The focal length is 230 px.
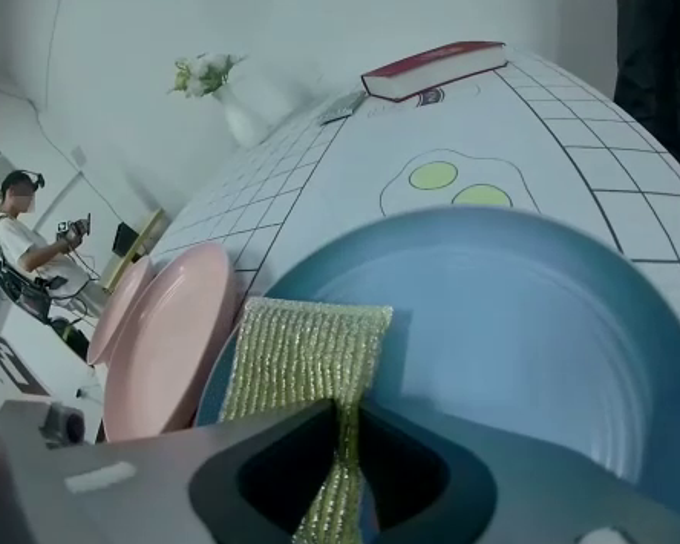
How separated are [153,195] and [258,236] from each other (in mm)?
1920

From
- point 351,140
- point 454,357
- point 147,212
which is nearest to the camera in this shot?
point 454,357

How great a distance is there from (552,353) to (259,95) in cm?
110.7

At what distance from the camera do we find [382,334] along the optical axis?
121 mm

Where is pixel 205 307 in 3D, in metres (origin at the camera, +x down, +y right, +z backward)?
(0.037, -0.148, -0.233)

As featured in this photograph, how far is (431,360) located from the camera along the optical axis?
0.109m

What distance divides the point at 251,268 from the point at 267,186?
195 millimetres

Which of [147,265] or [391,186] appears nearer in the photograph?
[391,186]

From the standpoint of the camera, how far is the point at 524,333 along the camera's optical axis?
0.307 feet

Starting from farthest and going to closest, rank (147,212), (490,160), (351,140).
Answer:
1. (147,212)
2. (351,140)
3. (490,160)

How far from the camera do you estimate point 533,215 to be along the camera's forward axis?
9.7 centimetres

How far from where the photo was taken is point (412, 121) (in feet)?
0.962

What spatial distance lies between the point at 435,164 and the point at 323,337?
0.656 ft

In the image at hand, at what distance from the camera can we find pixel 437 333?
0.115m

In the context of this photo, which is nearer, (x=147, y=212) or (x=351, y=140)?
(x=351, y=140)

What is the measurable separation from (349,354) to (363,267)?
0.193 ft

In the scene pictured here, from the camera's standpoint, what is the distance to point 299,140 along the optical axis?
461mm

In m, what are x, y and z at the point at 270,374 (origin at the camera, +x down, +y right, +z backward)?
(0.059, -0.041, -0.123)

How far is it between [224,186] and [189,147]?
908mm

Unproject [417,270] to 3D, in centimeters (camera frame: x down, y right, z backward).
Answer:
(-0.1, 4.8, -13.8)

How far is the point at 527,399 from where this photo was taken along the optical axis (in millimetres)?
78

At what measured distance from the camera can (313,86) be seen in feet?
2.356
